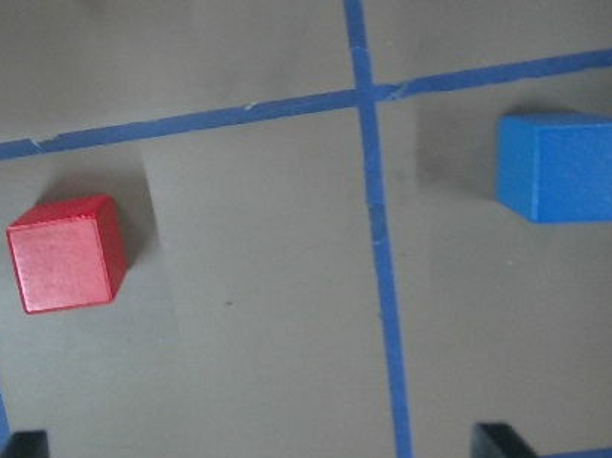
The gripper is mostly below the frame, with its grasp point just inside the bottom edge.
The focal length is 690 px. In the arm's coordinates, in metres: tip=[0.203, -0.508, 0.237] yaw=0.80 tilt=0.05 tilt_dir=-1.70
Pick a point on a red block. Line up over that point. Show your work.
Red block: at (67, 249)
Going straight down, the gripper lands at: (243, 230)
Gap right in the image: about -0.091 m
Gap up in the image: about 0.001 m
Image right, in the arm's axes = (cos(yaw), sin(yaw)) = (cos(0.80), sin(0.80)) = (0.697, 0.717)
Image up, in the arm's axes = (-sin(yaw), cos(yaw)) = (-0.717, 0.697)
Move = gap right * image right + gap up * image up = -0.091 * (0.697, 0.717) + 0.001 * (-0.717, 0.697) = (-0.064, -0.065) m
Goal = tip + move = (0.203, -0.508) + (-0.064, -0.065) = (0.139, -0.573) m
Distance to move = sqrt((-0.064)^2 + (-0.065)^2) = 0.091 m
Lined up before moving (within 0.02 m)? 0.091 >= 0.02, so no
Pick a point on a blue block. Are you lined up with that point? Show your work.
Blue block: at (567, 164)
Going straight down, the gripper lands at: (243, 230)
Gap right in the image: about 0.159 m
Gap up in the image: about 0.042 m
Image right, in the arm's axes = (cos(yaw), sin(yaw)) = (cos(0.80), sin(0.80)) = (0.697, 0.717)
Image up, in the arm's axes = (-sin(yaw), cos(yaw)) = (-0.717, 0.697)
Move = gap right * image right + gap up * image up = 0.159 * (0.697, 0.717) + 0.042 * (-0.717, 0.697) = (0.081, 0.143) m
Goal = tip + move = (0.203, -0.508) + (0.081, 0.143) = (0.284, -0.365) m
Distance to move = sqrt(0.081^2 + 0.143^2) = 0.164 m
Lined up (within 0.02 m)? 0.164 >= 0.02, so no
